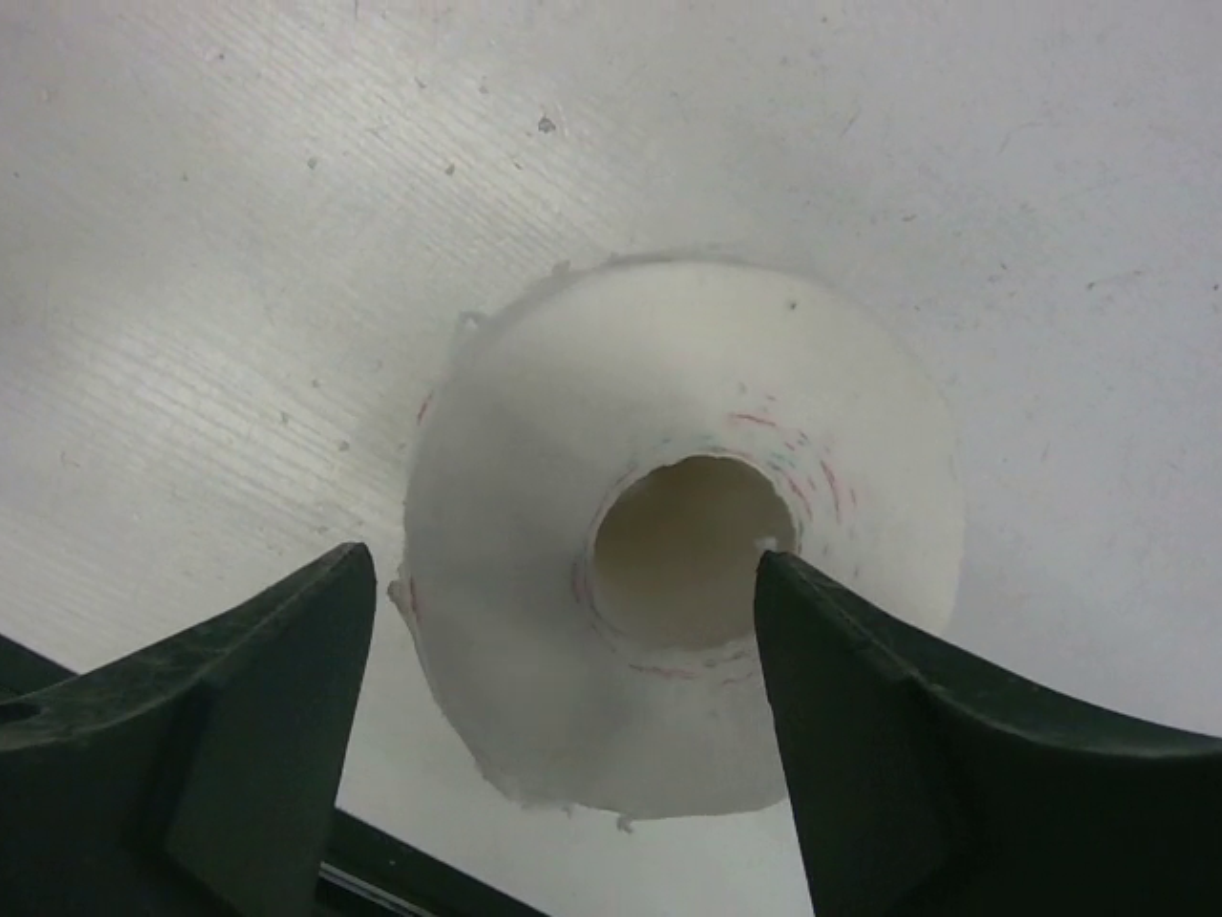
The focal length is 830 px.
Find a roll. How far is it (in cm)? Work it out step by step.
Pixel: (682, 421)
Opposite edges: (641, 819), (719, 265)
Span in pixels = √((719 − 641)² + (819 − 265)²) = 559 px
Actual span ≈ 10.8 cm
Distance from the camera = focal length × actual span / span in pixels = 830 × 10.8 / 559 = 16.0 cm
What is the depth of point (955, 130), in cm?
26.3
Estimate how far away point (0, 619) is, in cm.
25.3
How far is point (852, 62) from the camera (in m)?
0.255
